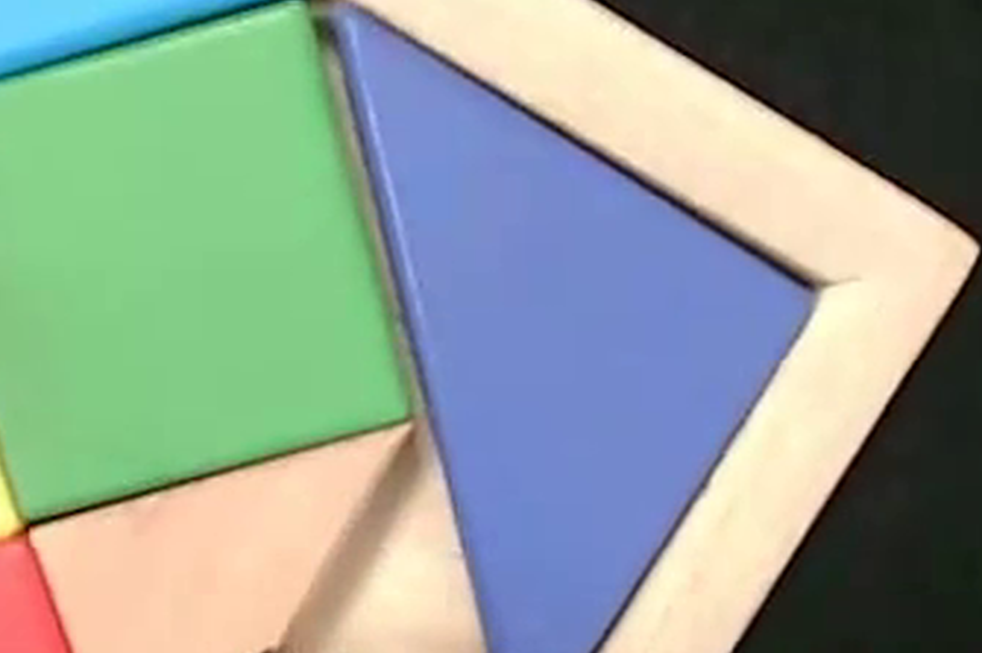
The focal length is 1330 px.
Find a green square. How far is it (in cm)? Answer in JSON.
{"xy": [148, 226], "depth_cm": 11.4}
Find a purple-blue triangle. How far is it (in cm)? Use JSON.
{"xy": [596, 335], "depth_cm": 11.8}
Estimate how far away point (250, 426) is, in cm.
11.8
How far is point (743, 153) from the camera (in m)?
0.116
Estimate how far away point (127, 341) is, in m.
0.116
